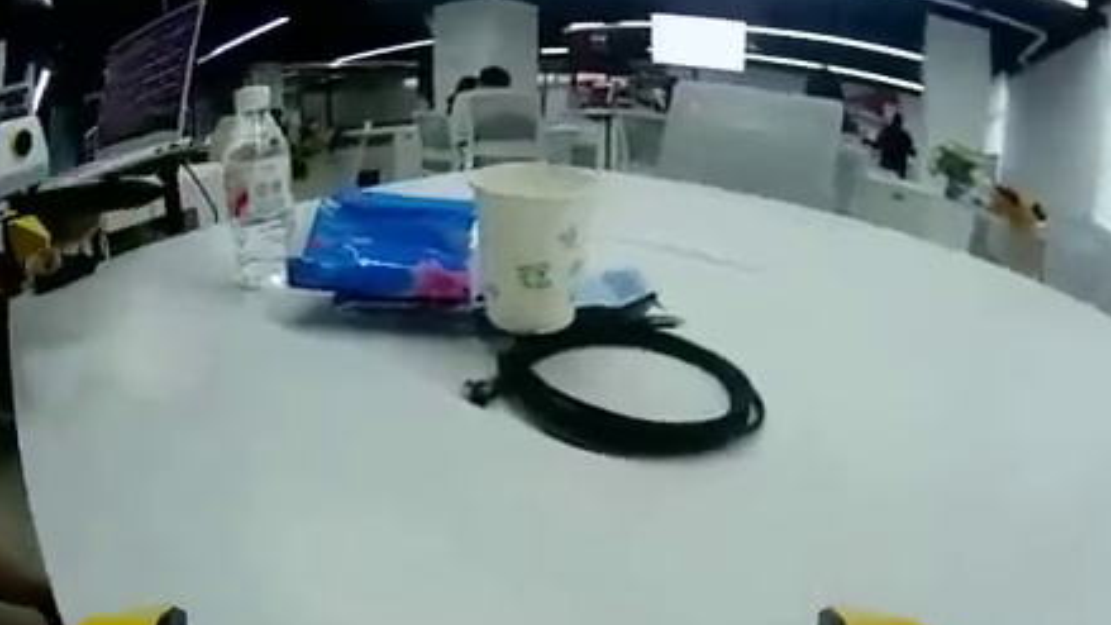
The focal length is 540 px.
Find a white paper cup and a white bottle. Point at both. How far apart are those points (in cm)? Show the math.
White paper cup: pixel (535, 206), depth ≈ 25.5 cm
White bottle: pixel (254, 155), depth ≈ 38.9 cm
Difference across the image ≈ 23.9 cm
Depth difference = 38.9 − 25.5 = 13.4 cm
Distance = √(difference across the image² + depth difference²) = √(23.9² + 13.4²) = 27.4 cm
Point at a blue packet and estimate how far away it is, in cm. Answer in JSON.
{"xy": [378, 244], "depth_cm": 36.0}
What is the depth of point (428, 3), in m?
4.21
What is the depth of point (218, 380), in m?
0.30
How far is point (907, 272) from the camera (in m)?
0.58
